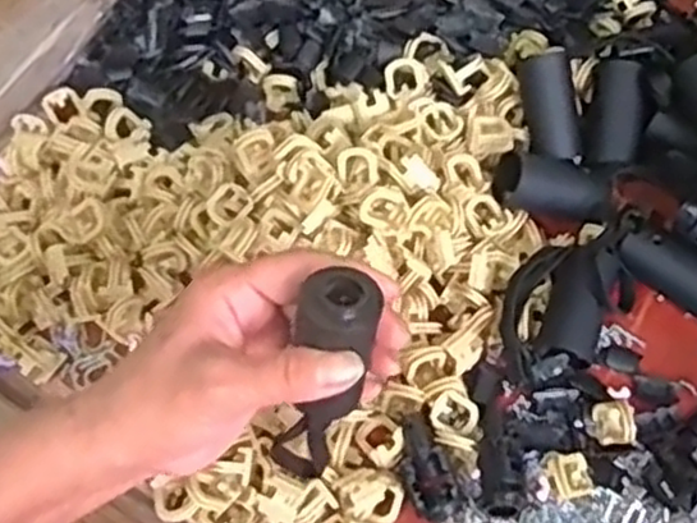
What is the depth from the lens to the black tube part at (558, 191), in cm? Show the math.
Edge pixels: (493, 177), (609, 202)
Real size across the view ≈ 6.6 cm
Size in the image = √((609 − 493)² + (202 − 177)²) = 119 px
Focal length ≈ 860 px
Distance from the camera = focal length × real size / size in the image = 860 × 6.6 / 119 = 47.7 cm
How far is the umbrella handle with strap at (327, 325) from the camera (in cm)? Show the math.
Edge pixels: (350, 267), (300, 478)
Real size across the view ≈ 9.0 cm
Size in the image = √((350 − 300)² + (478 − 267)²) = 217 px
Distance from the camera = focal length × real size / size in the image = 860 × 9.0 / 217 = 35.7 cm
